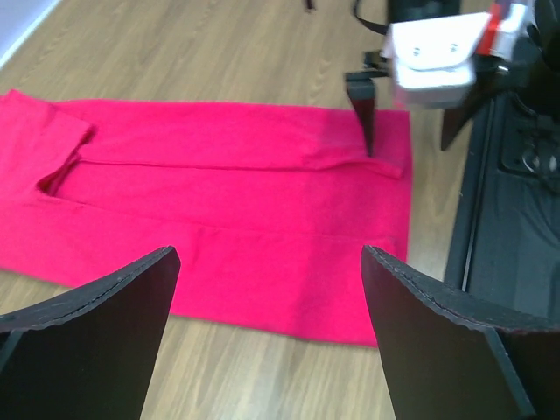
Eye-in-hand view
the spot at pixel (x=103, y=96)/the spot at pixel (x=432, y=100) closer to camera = the spot at pixel (x=432, y=100)
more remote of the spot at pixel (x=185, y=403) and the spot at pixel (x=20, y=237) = the spot at pixel (x=20, y=237)
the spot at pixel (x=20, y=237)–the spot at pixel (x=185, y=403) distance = 270 mm
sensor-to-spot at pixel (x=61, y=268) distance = 367 mm
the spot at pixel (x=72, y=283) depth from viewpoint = 357 mm
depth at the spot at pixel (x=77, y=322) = 77 mm
